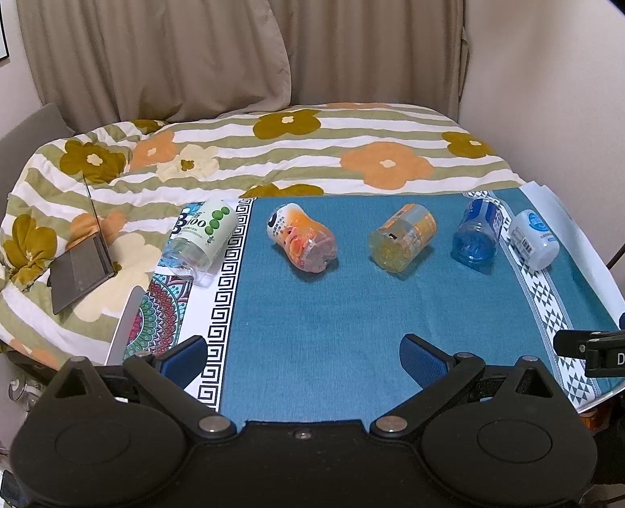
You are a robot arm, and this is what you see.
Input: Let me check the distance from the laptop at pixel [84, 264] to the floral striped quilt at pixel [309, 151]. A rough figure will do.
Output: 79cm
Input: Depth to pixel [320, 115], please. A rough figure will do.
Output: 113cm
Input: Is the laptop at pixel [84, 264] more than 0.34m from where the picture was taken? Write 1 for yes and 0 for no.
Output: 1
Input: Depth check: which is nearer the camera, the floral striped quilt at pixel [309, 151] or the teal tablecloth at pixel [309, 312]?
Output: the teal tablecloth
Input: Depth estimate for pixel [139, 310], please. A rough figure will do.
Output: 33cm
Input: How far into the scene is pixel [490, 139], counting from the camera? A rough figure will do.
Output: 113cm
